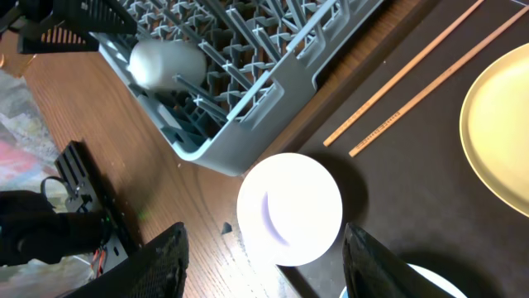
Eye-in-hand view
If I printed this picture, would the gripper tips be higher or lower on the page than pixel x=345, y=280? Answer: higher
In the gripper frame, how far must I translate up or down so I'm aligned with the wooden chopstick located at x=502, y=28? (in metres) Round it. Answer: 0.07 metres up
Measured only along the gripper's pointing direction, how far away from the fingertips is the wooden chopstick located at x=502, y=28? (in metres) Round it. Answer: 0.24 metres
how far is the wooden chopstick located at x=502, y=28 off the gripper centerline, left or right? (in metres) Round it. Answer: 0.25 metres right
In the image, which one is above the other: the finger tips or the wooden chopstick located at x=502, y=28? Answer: the wooden chopstick located at x=502, y=28
